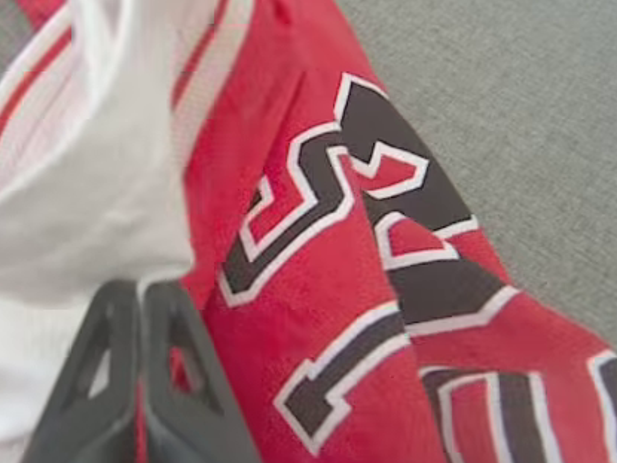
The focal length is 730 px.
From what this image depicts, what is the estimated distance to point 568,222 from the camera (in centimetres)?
22.0

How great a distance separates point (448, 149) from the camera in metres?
0.226

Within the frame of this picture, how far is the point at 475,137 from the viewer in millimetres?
231

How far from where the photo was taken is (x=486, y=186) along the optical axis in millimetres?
221

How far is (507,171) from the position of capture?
0.226 metres

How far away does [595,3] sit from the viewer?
0.292 meters

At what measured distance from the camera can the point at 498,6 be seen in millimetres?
277

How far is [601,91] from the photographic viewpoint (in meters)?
0.258

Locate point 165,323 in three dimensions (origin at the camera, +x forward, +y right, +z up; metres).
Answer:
(0.089, -0.018, -0.011)

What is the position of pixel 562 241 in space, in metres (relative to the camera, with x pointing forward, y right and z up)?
(0.215, 0.068, -0.003)

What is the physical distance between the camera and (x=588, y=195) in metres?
0.227

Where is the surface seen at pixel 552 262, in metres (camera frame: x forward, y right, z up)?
(0.210, 0.064, -0.008)
